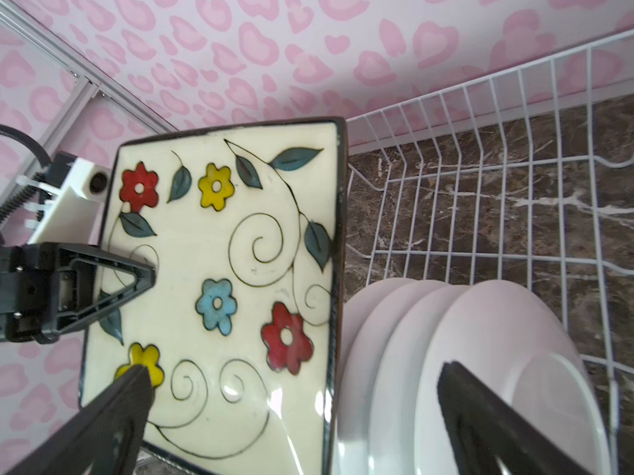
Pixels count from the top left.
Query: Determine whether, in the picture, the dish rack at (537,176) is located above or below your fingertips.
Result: above
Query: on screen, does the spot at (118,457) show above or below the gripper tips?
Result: below
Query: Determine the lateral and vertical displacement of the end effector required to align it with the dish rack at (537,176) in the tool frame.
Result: 11.8 inches right; 1.5 inches down
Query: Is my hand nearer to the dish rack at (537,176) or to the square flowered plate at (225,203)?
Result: the square flowered plate
